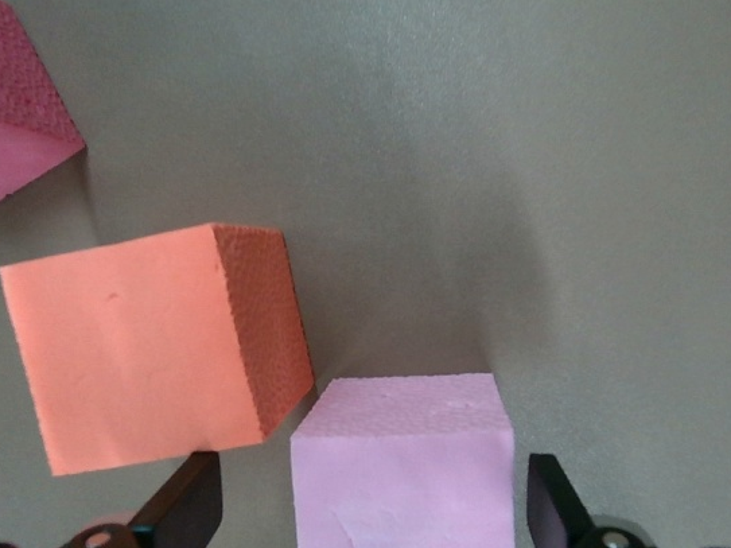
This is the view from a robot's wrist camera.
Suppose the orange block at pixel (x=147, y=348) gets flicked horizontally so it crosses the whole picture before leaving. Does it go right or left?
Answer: right
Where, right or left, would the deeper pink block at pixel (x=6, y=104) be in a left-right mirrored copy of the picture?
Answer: right
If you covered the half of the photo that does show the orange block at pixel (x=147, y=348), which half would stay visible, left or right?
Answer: right
